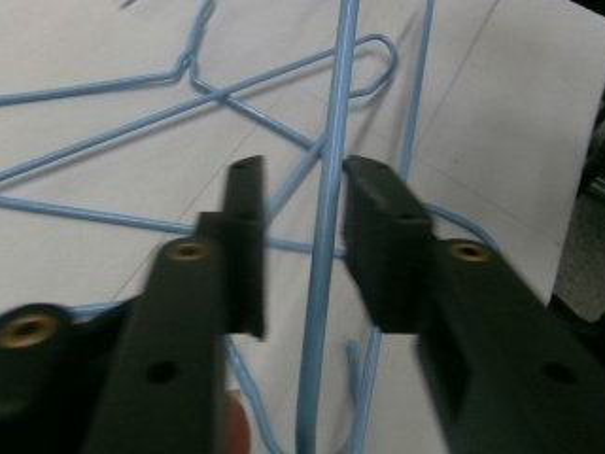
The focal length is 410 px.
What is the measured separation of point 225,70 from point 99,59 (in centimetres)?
7.8

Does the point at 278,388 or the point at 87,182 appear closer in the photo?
the point at 278,388

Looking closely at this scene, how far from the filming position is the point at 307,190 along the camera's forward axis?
23.8cm

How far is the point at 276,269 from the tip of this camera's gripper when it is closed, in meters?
0.110

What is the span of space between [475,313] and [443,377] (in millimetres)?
16

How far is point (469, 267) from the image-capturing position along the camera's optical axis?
0.078 m

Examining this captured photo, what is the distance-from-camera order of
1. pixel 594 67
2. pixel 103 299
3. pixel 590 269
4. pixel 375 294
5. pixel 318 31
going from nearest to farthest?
pixel 375 294, pixel 103 299, pixel 318 31, pixel 594 67, pixel 590 269

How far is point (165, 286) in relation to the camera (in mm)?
69

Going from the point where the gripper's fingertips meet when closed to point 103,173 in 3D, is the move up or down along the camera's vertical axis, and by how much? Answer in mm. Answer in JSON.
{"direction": "up", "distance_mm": 24}

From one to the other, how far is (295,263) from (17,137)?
6.48 inches

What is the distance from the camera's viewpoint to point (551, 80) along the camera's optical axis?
1.074 ft

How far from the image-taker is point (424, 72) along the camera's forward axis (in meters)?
0.301

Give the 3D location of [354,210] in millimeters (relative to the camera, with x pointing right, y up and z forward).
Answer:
(13, 4, 103)

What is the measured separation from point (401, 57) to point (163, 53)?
16.8cm

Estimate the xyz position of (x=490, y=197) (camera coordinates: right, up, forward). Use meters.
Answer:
(0.118, 0.018, 0.265)

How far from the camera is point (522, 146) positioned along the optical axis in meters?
0.291

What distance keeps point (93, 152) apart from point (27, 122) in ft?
0.134

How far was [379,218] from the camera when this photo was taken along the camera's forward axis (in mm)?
89

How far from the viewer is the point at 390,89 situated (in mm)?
287

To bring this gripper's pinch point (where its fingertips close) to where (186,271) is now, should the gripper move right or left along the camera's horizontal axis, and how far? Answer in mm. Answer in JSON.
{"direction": "left", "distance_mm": 19}

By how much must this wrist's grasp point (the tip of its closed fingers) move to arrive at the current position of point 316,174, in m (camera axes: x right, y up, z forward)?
(0.010, 0.026, 0.136)

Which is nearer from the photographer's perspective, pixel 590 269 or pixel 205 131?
pixel 205 131

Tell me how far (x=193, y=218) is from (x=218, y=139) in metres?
0.054

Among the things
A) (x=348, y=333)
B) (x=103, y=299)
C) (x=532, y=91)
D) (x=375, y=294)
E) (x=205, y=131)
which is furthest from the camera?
(x=532, y=91)

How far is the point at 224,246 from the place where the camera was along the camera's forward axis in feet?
0.275

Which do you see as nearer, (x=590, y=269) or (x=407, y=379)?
(x=407, y=379)

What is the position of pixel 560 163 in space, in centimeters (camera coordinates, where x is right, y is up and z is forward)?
(17.7, 4.4, 29.1)
